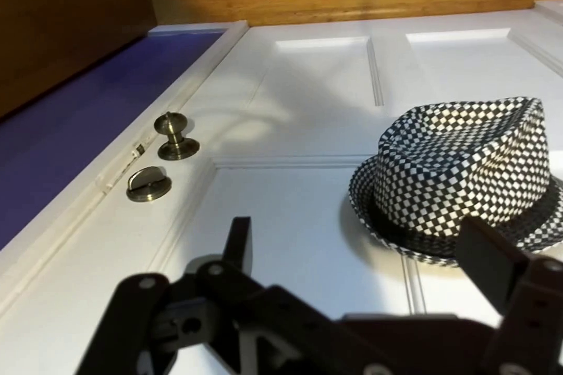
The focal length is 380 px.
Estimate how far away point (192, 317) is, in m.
0.11
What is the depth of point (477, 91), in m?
0.76
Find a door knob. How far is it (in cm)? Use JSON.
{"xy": [174, 135], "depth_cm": 61.6}
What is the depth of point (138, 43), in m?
1.31
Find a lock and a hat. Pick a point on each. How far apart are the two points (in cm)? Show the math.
Lock: at (148, 185), depth ≈ 54.1 cm
Hat: at (462, 166), depth ≈ 35.9 cm
Difference across the image ≈ 35.8 cm
Depth difference = 54.1 - 35.9 = 18.2 cm
Distance = √(difference across the image² + depth difference²) = √(35.8² + 18.2²) = 40.2 cm
